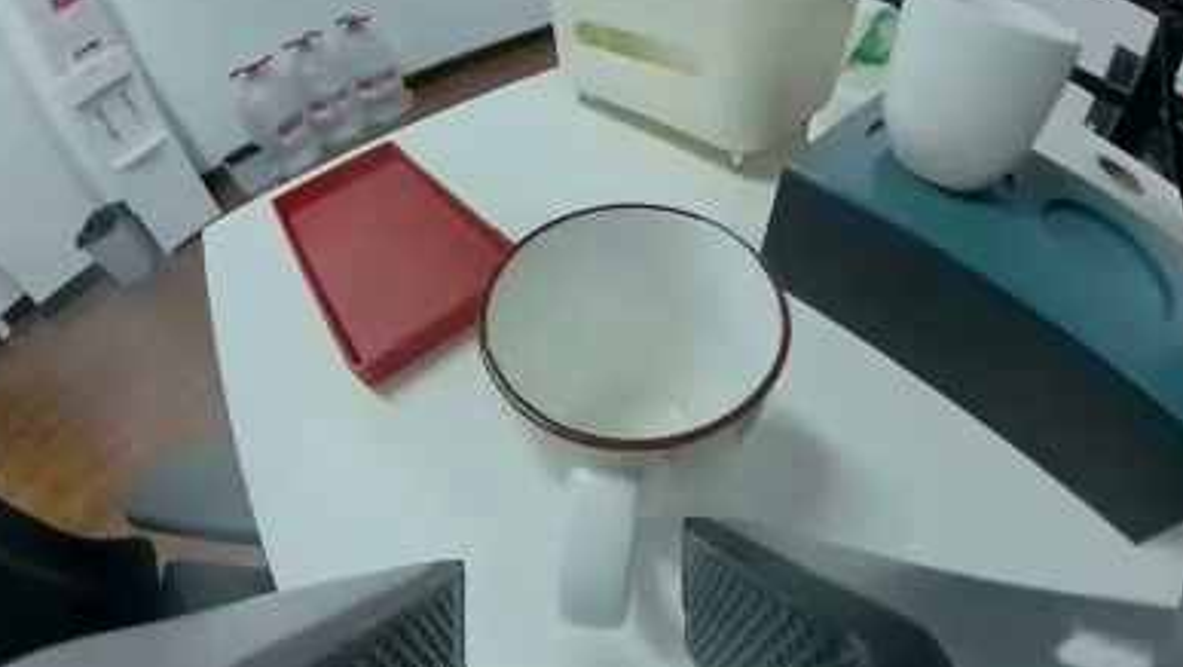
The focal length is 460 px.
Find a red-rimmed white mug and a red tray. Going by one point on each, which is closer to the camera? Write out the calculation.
Red-rimmed white mug: at (637, 341), depth ≈ 15.8 cm
Red tray: at (386, 255), depth ≈ 27.3 cm
Compare the depths: 15.8 < 27.3
Closer to the camera: red-rimmed white mug
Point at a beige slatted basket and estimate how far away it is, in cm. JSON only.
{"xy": [698, 44], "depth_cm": 25.1}
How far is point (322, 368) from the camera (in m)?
0.223
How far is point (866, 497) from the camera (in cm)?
15.6
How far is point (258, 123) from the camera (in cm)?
166.4
